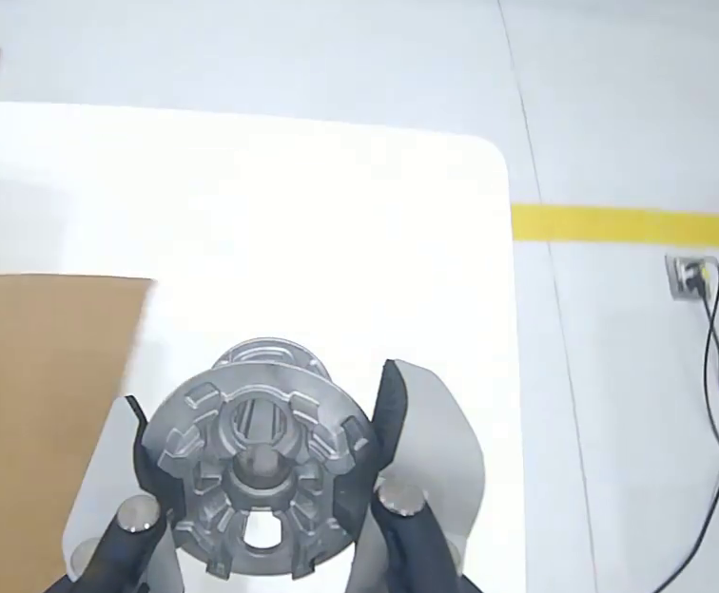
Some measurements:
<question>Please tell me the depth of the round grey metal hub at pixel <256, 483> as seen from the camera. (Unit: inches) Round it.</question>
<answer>The depth is 4 inches.</answer>
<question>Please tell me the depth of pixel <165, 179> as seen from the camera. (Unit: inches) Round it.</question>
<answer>The depth is 16 inches.</answer>
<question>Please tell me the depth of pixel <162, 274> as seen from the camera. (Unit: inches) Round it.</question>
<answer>The depth is 14 inches.</answer>
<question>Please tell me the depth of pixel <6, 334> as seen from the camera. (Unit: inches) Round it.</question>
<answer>The depth is 6 inches.</answer>
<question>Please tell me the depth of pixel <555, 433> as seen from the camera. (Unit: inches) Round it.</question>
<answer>The depth is 41 inches.</answer>
